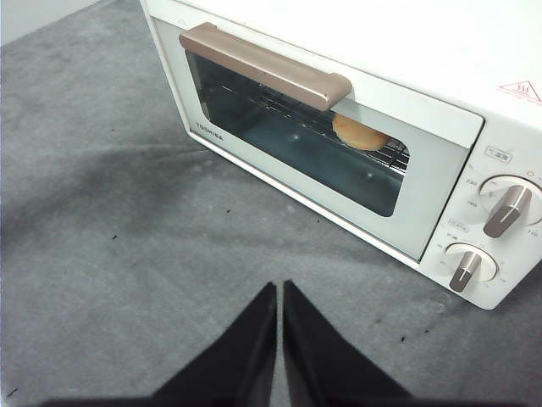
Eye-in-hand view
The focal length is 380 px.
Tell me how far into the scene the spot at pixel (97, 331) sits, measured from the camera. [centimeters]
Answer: Roughly 34.5 cm.
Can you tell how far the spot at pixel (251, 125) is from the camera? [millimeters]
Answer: I'd say 468 mm.
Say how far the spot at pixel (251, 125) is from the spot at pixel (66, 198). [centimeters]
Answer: Close to 23.1 cm.
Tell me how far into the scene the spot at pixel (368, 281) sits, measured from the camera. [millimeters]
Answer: Around 357 mm.
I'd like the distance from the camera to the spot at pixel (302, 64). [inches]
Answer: 9.9 in from the camera.
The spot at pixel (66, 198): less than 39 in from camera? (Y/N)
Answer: Y
